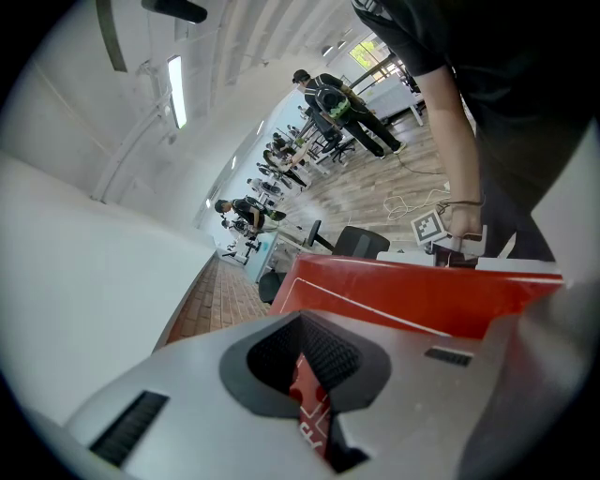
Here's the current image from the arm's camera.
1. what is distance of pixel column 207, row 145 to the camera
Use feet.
7.9
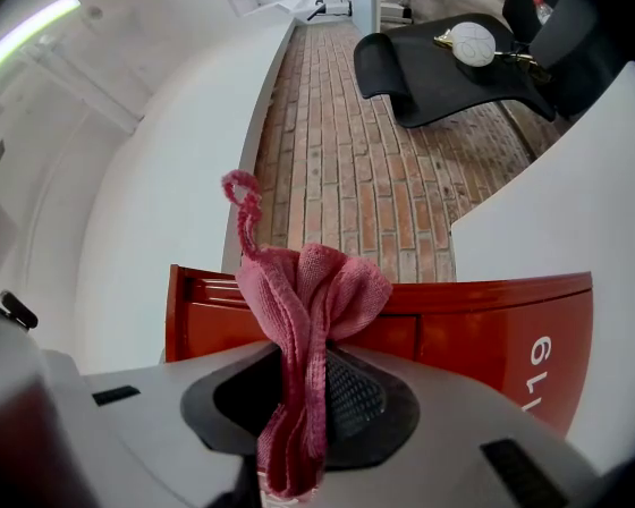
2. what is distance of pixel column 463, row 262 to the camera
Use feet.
1.4
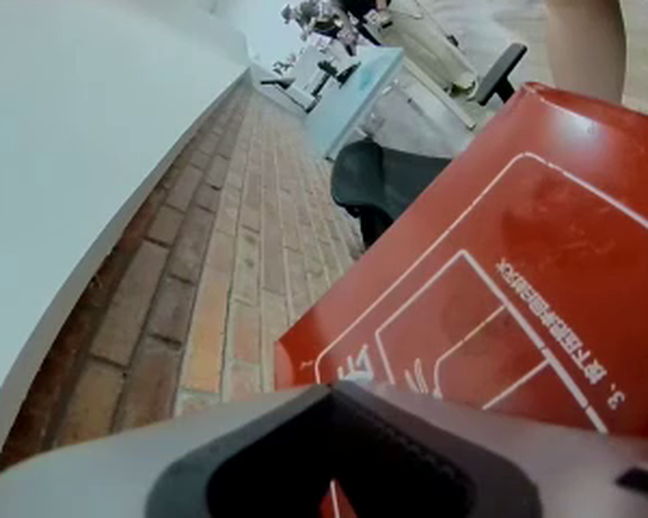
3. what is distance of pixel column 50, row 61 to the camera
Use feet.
1.4
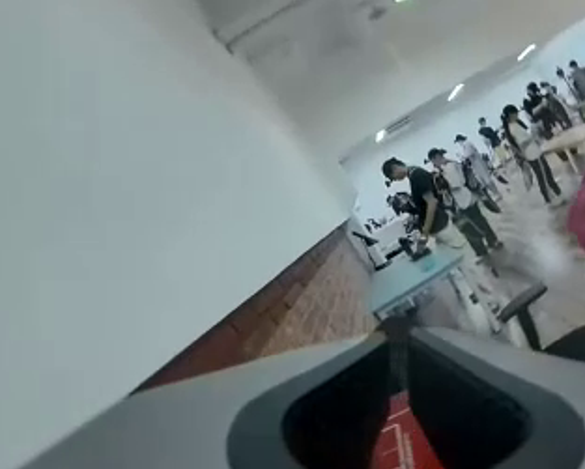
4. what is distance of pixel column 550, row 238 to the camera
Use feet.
6.8
